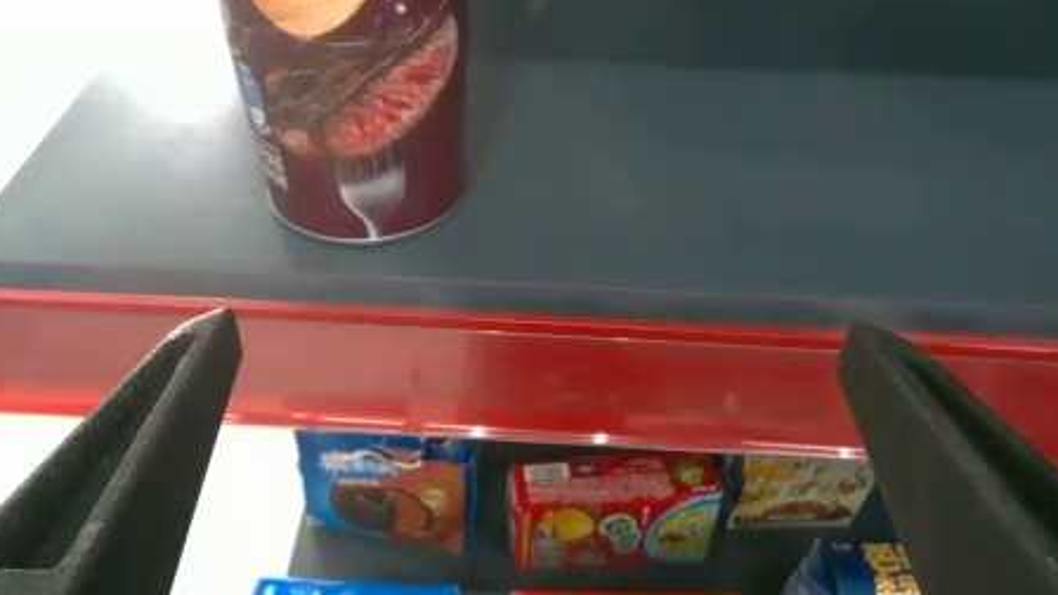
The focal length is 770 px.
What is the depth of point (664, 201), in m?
0.246
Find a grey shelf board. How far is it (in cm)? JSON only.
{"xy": [898, 140], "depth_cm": 26.9}
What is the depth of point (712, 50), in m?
0.310
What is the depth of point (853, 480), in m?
0.575
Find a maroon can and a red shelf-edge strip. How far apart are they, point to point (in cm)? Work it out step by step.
Maroon can: at (343, 20), depth ~ 18.8 cm
Red shelf-edge strip: at (674, 386), depth ~ 22.5 cm
Difference in the image plane ~ 12.7 cm
Depth difference = 22.5 - 18.8 = 3.7 cm
Straight-line distance = sqrt(difference in the image plane**2 + depth difference**2) = sqrt(12.7**2 + 3.7**2) = 13.2 cm
